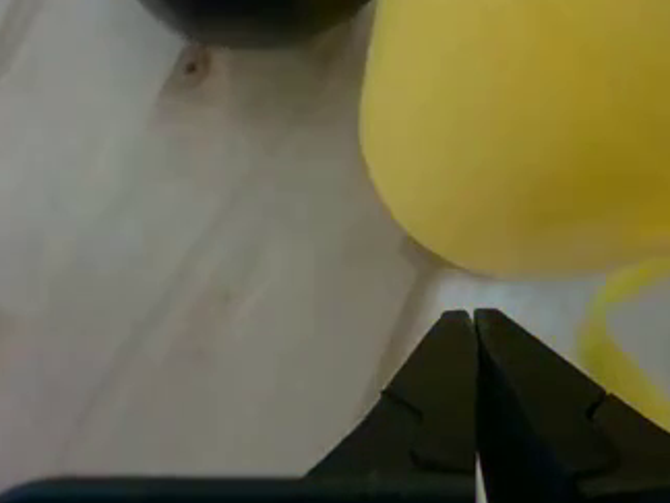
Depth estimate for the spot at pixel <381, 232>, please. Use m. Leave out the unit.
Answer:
0.156
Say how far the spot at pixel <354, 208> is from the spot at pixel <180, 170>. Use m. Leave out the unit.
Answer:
0.040
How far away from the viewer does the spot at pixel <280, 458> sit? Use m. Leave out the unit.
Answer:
0.153
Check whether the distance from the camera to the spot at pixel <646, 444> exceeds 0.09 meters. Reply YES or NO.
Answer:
NO
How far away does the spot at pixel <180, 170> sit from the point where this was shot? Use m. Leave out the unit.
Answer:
0.156
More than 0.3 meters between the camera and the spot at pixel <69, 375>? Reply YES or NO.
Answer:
NO
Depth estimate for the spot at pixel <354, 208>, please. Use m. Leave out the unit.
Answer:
0.156
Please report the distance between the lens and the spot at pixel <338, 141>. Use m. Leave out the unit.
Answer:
0.156
